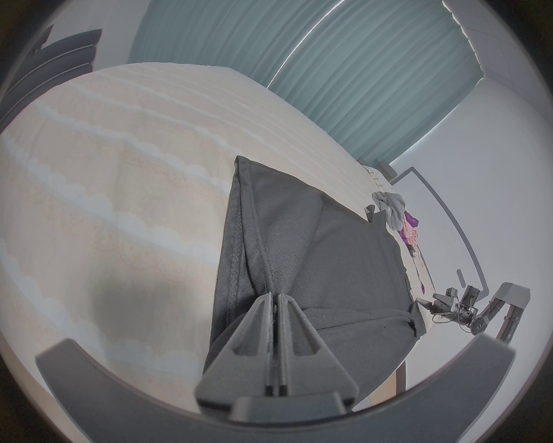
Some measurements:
How far off is the spot at [295, 265] from whoever took this picture?
1: 14 centimeters 2: 26 centimeters 3: 7 centimeters
1: 14 centimeters
How far from the spot at [295, 265] is the spot at [208, 210]?
1: 5 centimeters 2: 9 centimeters
2: 9 centimeters
camera to the spot at [208, 210] distance pls
1: 20 centimeters 2: 32 centimeters 3: 8 centimeters 4: 13 centimeters
4: 13 centimeters
How far apart, point to point, are the spot at [371, 211] and the spot at [228, 233]?
1: 24 centimeters 2: 45 centimeters 3: 13 centimeters
2: 45 centimeters
camera to the spot at [228, 233] longer than camera to the spot at [271, 138]?
1: No 2: Yes
1: No
The spot at [271, 138] and the spot at [198, 227]: distance?
1: 53 centimeters 2: 37 centimeters 3: 26 centimeters
3: 26 centimeters
At what distance from the camera does the spot at [371, 211] appear?
1: 42 centimeters 2: 15 centimeters 3: 30 centimeters 4: 21 centimeters
1: 42 centimeters
